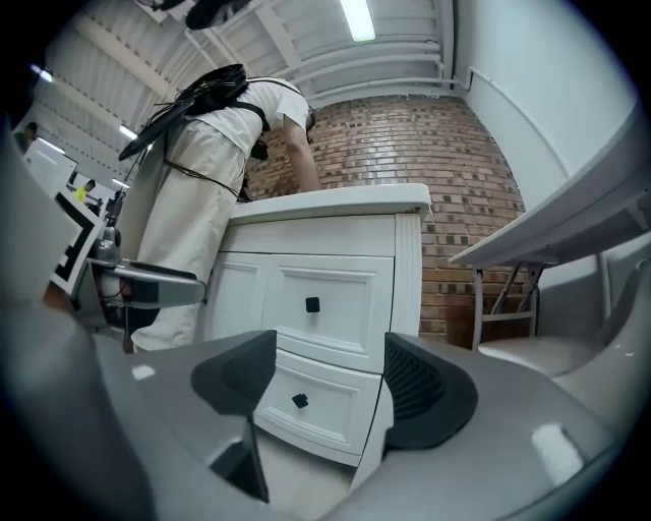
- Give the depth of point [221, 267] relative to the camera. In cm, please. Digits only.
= 45.7
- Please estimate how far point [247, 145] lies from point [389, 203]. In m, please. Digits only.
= 0.538
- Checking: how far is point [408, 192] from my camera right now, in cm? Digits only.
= 26.7
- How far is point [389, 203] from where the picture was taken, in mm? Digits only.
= 279
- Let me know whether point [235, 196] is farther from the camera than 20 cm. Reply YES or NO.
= YES.
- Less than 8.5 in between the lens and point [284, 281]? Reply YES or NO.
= NO.
